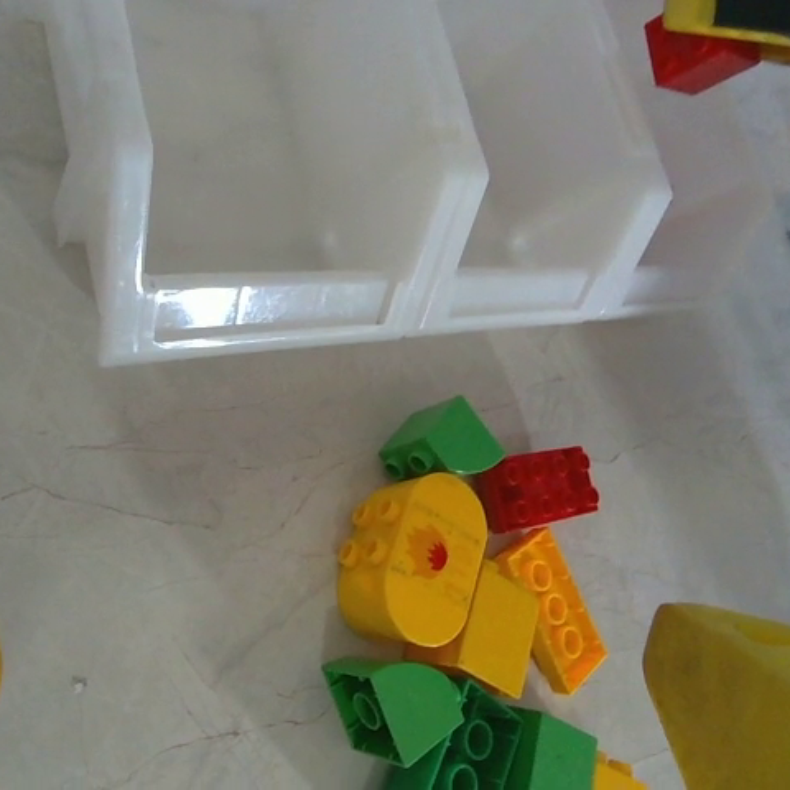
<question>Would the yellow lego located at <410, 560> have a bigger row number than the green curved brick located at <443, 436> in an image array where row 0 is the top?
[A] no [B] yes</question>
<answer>B</answer>
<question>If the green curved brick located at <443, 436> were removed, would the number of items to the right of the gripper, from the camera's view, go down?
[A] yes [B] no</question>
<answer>A</answer>
